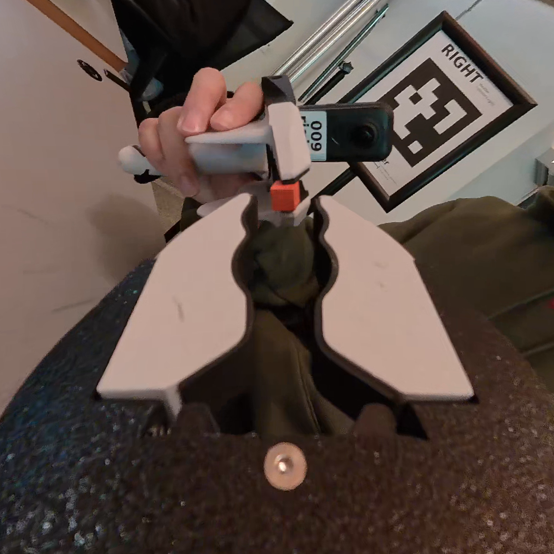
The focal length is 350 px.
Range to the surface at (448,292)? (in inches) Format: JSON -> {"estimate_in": 15}
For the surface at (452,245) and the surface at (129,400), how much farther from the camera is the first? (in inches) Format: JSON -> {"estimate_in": 13}
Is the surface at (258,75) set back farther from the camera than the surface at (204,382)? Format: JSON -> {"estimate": true}
